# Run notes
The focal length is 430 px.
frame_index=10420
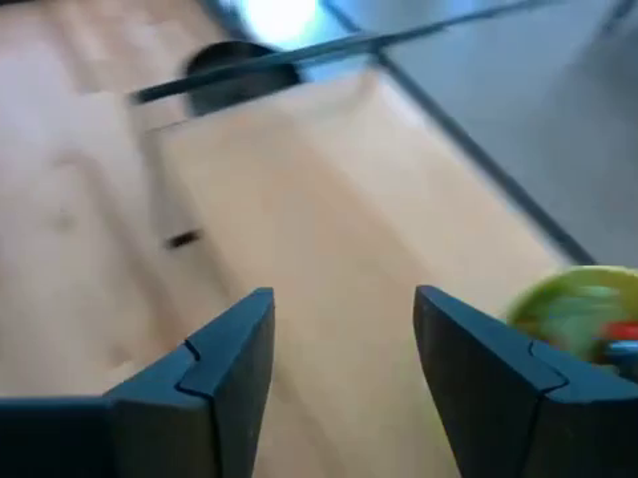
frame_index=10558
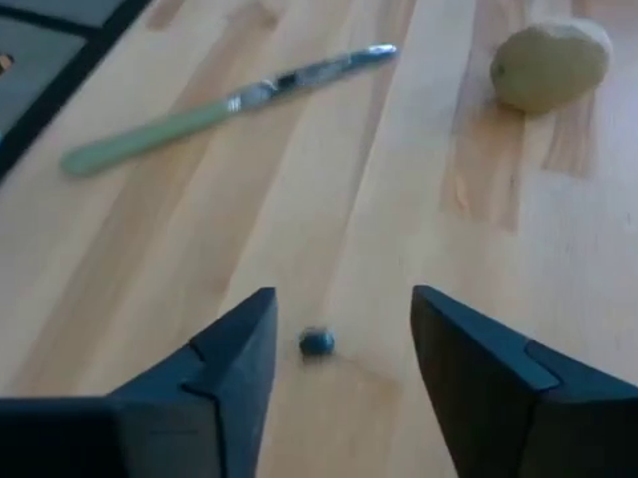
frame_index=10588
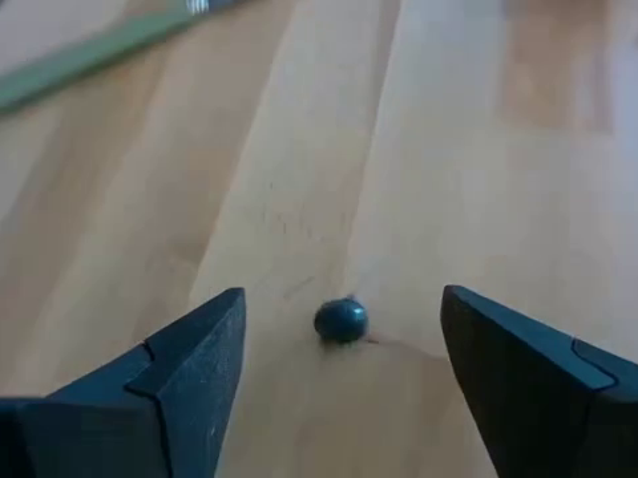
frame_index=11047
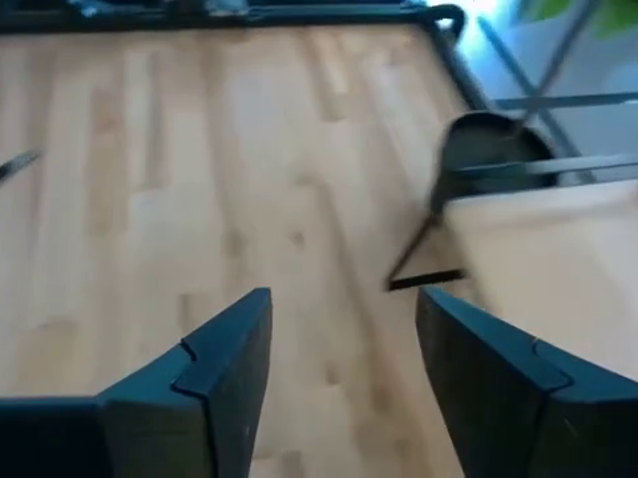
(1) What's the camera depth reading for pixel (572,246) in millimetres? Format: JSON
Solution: {"value_mm": 314}
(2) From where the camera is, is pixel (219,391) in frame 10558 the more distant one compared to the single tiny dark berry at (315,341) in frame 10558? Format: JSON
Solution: {"value": false}
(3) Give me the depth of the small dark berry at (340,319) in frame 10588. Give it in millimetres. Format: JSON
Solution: {"value_mm": 125}
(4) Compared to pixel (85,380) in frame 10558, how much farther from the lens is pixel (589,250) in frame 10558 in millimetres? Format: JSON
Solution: {"value_mm": 42}
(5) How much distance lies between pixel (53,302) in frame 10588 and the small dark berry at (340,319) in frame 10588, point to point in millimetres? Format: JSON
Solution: {"value_mm": 92}
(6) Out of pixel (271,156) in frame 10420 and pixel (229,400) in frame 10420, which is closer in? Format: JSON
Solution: {"value": "pixel (229,400) in frame 10420"}
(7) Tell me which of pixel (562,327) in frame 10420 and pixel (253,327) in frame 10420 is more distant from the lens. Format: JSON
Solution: {"value": "pixel (562,327) in frame 10420"}
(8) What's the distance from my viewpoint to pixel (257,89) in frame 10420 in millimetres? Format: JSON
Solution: {"value_mm": 413}
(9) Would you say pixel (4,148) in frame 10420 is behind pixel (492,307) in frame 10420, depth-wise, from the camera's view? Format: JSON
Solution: {"value": true}
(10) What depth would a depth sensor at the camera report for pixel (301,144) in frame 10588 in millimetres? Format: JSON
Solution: {"value_mm": 161}
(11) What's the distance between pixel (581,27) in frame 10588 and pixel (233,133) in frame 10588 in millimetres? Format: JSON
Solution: {"value_mm": 152}
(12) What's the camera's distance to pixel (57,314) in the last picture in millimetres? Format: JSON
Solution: {"value_mm": 384}
